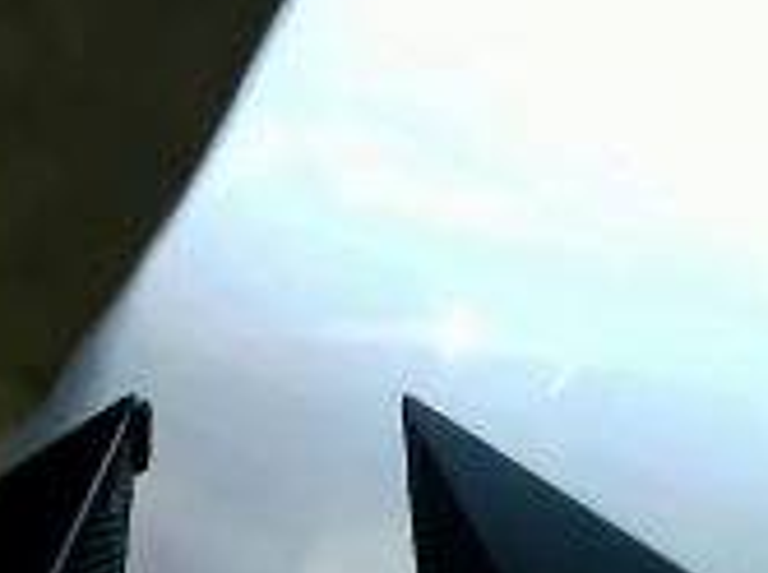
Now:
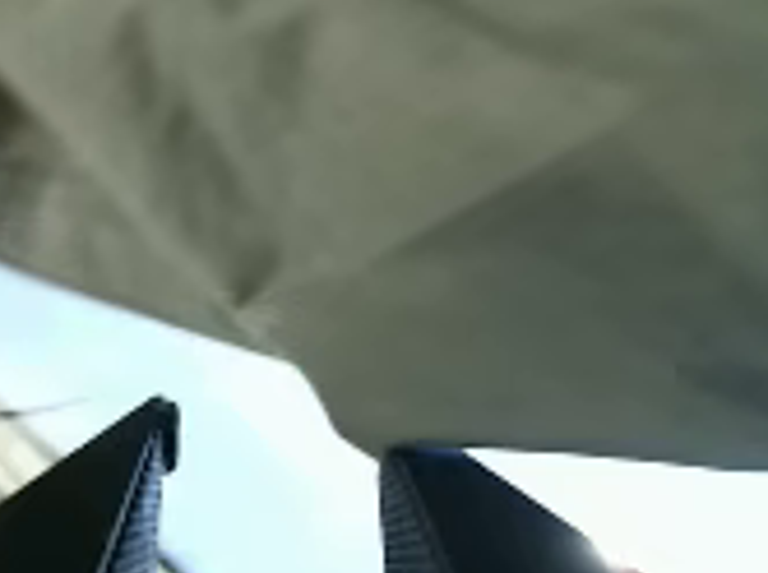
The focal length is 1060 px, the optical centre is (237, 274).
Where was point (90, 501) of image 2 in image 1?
on the gripper
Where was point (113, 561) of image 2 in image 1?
on the gripper
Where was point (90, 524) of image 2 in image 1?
on the gripper
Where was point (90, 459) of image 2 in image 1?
on the gripper
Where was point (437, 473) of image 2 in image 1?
on the gripper
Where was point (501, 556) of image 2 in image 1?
on the gripper
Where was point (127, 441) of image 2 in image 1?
on the gripper
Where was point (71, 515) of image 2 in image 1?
on the gripper
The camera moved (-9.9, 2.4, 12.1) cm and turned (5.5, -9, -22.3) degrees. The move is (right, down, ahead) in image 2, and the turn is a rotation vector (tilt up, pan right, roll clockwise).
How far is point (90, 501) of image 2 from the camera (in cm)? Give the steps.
Same point in image 1: it moves with the camera, so can't triangulate
Depth by eye ≈ 12.5 cm
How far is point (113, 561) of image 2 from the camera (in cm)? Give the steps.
Same point in image 1: it moves with the camera, so can't triangulate
Depth by eye ≈ 12.6 cm
